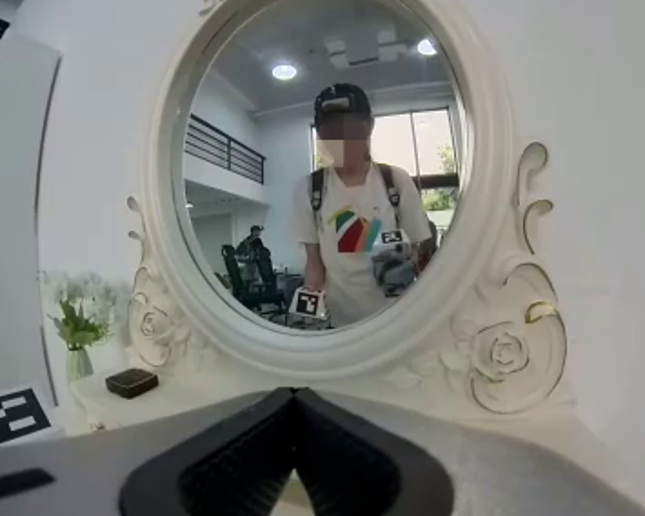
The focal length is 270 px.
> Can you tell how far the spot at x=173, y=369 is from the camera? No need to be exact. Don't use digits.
Sixteen inches.
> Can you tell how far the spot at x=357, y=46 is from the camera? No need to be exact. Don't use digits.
Fourteen inches.
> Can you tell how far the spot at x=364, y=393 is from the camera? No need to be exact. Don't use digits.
Thirteen inches.
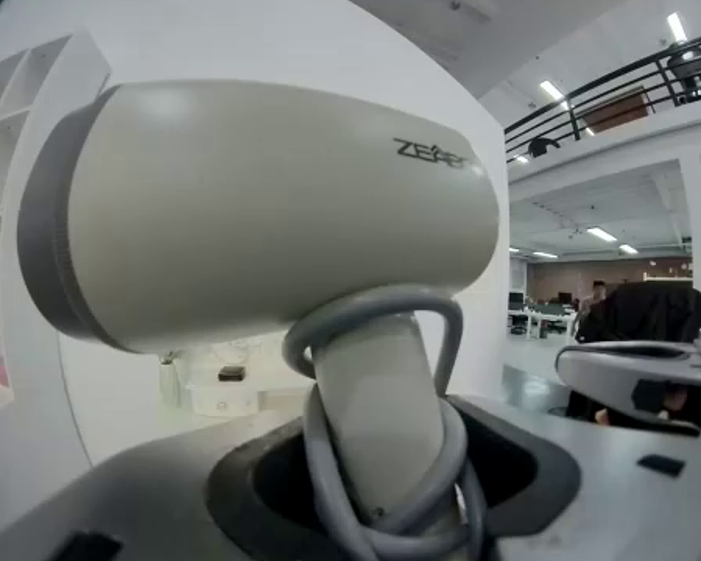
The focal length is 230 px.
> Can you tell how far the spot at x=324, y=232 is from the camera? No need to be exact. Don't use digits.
Three inches.
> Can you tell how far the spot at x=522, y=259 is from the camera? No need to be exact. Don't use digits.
One hundred ninety inches.
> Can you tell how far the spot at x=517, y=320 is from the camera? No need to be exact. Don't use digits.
Two hundred six inches.
